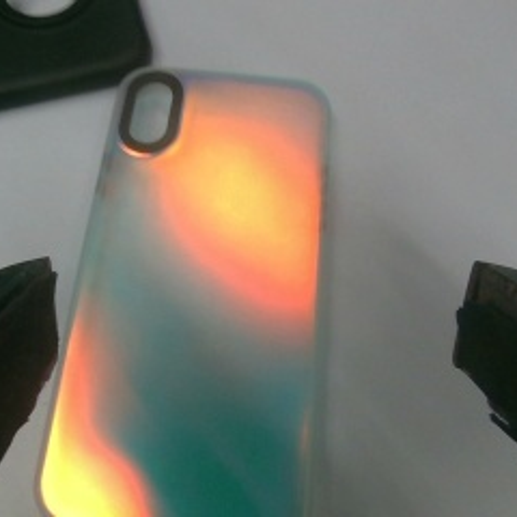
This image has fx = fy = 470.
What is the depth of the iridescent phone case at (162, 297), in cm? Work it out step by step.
Real span ≈ 7.8 cm
Edge pixels: (76, 284), (321, 322)
Span in pixels = √((321 - 76)² + (322 - 284)²) = 248 px
Depth = focal length × real span / span in pixels = 470 × 7.8 / 248 = 14.8 cm
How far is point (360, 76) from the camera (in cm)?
17.3
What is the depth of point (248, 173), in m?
0.16
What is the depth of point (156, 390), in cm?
14.0
